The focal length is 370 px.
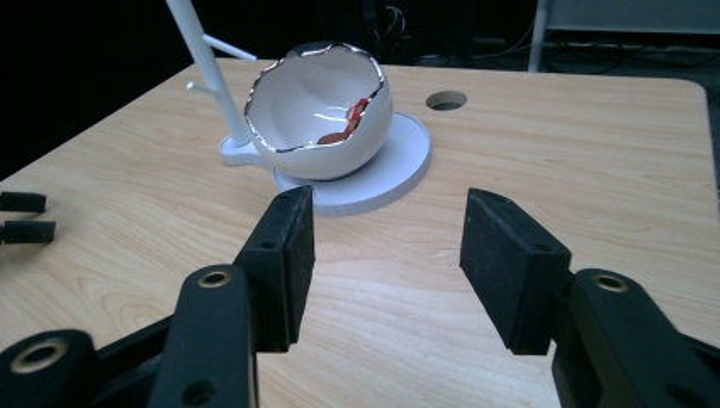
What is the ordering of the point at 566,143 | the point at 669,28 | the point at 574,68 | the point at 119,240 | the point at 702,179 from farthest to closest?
the point at 574,68 > the point at 669,28 > the point at 119,240 > the point at 566,143 > the point at 702,179

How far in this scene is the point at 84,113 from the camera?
32.01 inches

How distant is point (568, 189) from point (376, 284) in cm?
18.4

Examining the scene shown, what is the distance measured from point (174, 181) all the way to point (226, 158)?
0.07 meters

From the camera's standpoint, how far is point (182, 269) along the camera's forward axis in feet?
1.09

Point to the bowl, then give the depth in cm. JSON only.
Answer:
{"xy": [318, 116], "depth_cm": 39.8}

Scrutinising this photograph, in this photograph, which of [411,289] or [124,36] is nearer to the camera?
[411,289]

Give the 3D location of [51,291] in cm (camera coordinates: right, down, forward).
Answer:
(-28.9, 8.2, 34.4)

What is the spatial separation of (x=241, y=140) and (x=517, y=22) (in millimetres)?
1845

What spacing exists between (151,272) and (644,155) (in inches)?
17.96

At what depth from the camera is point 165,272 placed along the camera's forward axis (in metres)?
0.33

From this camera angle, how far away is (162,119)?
0.57 metres

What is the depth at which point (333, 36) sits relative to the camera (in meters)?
1.56

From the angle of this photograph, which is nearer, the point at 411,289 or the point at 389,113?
the point at 411,289

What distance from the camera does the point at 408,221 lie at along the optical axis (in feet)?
1.06

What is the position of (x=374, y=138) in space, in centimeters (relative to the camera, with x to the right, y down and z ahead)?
(1.3, -5.7, 32.3)

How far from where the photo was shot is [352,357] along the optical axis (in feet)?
0.80

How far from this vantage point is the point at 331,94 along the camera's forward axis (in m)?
0.39
